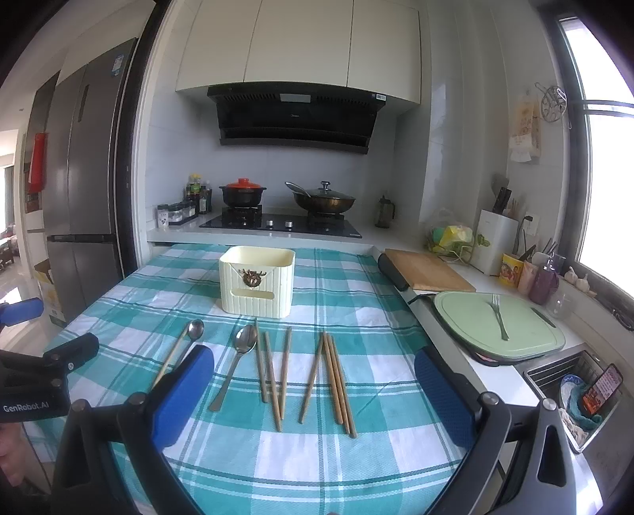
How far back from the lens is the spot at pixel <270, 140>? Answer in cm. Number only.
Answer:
124.4
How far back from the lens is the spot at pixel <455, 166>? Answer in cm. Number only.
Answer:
93.4
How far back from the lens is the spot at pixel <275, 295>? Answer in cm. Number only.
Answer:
51.5
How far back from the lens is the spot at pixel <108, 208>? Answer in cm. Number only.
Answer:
81.3
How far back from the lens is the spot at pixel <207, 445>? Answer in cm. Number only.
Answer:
23.3
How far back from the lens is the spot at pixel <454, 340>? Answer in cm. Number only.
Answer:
39.2
